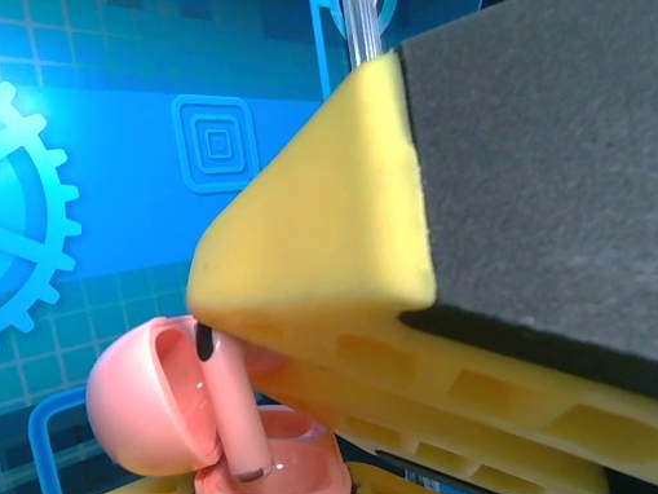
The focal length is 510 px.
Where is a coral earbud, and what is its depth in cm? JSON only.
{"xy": [238, 428], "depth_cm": 6.7}
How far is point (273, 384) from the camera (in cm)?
8.3
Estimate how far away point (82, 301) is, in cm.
51.3
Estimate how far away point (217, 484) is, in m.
0.067
